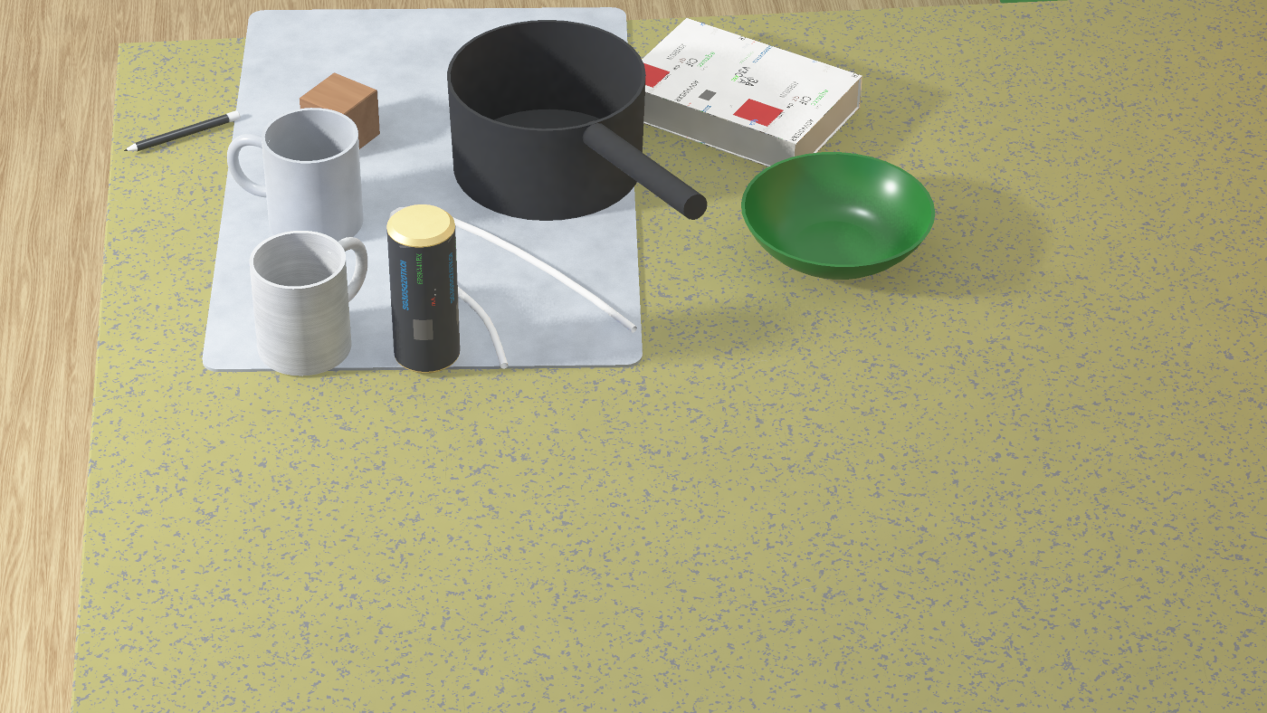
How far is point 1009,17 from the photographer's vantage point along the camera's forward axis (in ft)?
9.000

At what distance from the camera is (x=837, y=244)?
246.0 centimetres

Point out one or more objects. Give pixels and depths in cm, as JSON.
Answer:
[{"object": "pen", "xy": [184, 131], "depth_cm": 257.1}]

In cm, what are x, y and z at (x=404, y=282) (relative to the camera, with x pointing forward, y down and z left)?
(226.7, -5.7, 17.8)

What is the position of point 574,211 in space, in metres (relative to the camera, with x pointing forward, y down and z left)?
(2.483, -0.124, 0.050)

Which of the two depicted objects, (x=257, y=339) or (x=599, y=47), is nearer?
(x=257, y=339)

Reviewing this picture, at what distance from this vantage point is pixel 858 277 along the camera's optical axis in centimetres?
240.0

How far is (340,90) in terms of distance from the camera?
2.549 m

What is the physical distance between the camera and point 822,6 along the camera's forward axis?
4059 millimetres

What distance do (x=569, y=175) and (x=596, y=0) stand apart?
164.7 cm

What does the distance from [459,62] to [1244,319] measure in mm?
700

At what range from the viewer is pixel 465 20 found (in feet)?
8.945

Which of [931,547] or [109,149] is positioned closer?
[931,547]

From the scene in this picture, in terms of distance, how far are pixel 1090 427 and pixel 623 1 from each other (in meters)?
1.900

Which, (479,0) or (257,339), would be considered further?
(479,0)

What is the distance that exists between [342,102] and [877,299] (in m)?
0.503

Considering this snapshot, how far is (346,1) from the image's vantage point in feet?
13.318

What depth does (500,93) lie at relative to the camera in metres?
2.582
